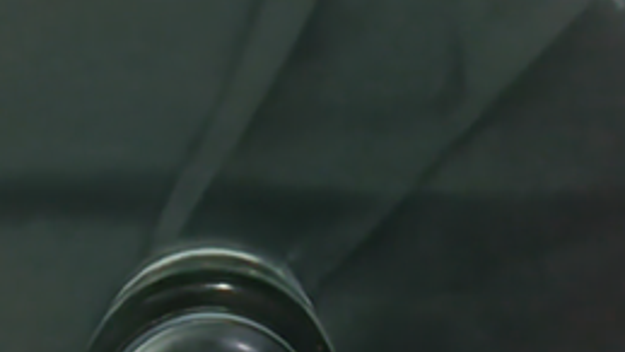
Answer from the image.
<question>Let me know the depth of the spot at (597, 174).
1. 20 cm
2. 36 cm</question>
<answer>2</answer>
<question>How far into the scene is the spot at (343, 6), counting from the camera?
1. 116 cm
2. 64 cm
3. 35 cm
4. 20 cm</question>
<answer>3</answer>
<question>Distance of the spot at (51, 177) from camera < 20 cm?
1. Yes
2. No</question>
<answer>2</answer>
